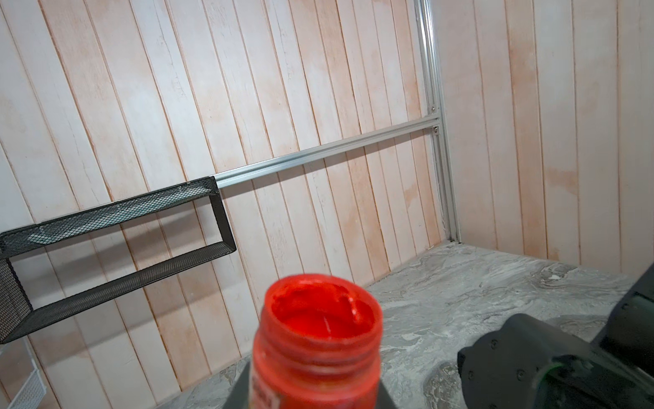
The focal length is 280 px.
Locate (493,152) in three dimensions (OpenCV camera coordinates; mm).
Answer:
(444, -129, 791)

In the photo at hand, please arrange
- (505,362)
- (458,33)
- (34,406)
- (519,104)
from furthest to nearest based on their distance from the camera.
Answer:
1. (458,33)
2. (519,104)
3. (34,406)
4. (505,362)

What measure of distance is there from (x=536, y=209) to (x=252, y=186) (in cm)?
71.0

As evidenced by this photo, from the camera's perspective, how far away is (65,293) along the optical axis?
45.6 cm

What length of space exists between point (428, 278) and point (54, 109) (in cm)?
83.9

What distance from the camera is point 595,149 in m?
0.630

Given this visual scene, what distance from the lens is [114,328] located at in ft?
1.624

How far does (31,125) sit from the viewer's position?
1.426 ft

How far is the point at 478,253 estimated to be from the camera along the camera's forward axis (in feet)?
2.560

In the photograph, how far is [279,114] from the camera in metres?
0.657

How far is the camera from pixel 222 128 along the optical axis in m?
0.597

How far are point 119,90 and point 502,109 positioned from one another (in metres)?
0.864

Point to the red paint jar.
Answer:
(315,359)

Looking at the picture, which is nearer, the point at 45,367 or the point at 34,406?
the point at 34,406

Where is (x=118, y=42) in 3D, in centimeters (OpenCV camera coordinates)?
(-38.4, -27.8, 49.2)

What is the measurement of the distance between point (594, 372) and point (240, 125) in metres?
0.620

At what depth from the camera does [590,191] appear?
0.656m

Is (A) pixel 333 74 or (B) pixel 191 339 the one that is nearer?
(B) pixel 191 339
